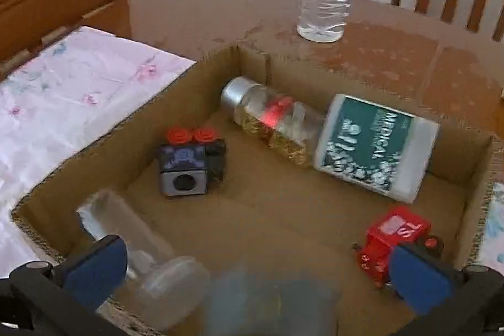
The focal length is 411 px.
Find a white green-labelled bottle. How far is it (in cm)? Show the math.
Position in the image: (376, 152)
Endpoints: (322, 129), (428, 165)
Apparent size = √((428 - 322)² + (165 - 129)²) = 112 px
Real size ≈ 8.3 cm
Distance from the camera = focal length · real size / apparent size = 411 · 8.3 / 112 = 30.5 cm
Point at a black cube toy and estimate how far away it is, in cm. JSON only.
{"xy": [188, 162], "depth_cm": 29.2}
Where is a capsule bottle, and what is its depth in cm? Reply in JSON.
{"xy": [267, 114], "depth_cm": 32.2}
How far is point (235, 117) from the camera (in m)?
0.343
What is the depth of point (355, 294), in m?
0.250
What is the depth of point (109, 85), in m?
0.429
